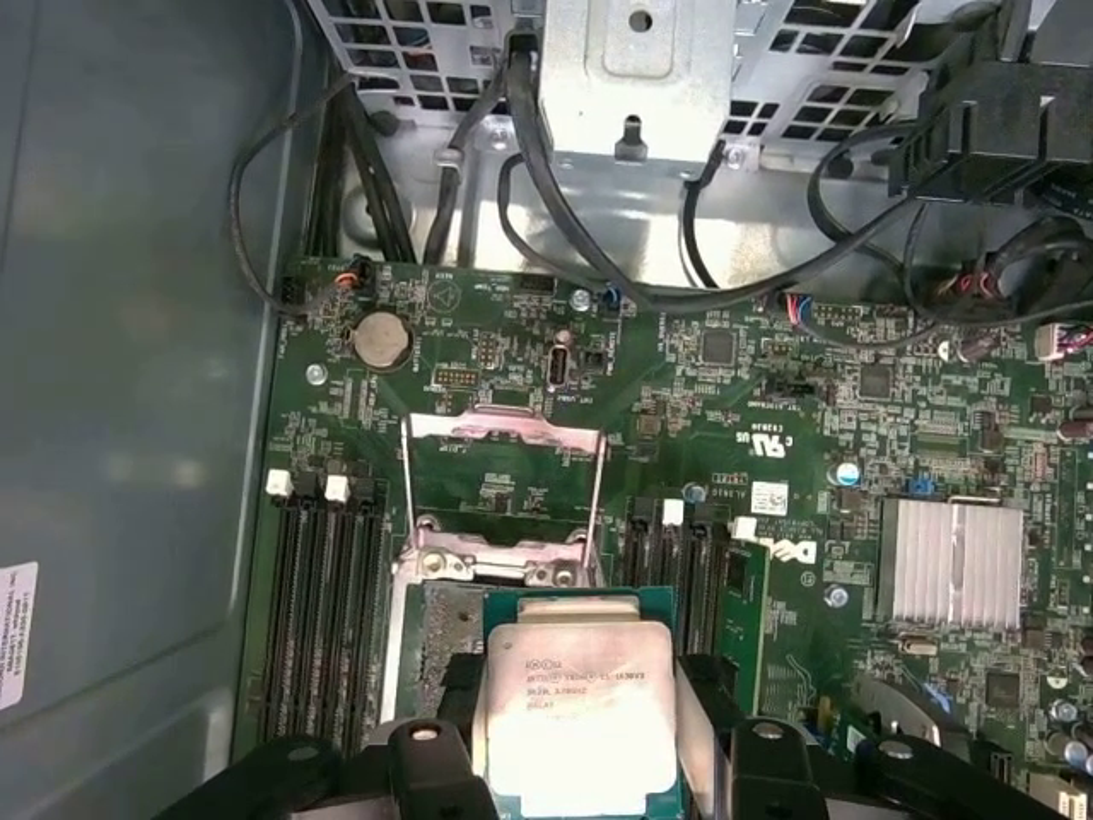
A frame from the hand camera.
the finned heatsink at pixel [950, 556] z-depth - 23.2 cm.
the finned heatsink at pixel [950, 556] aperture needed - 4.6 cm.
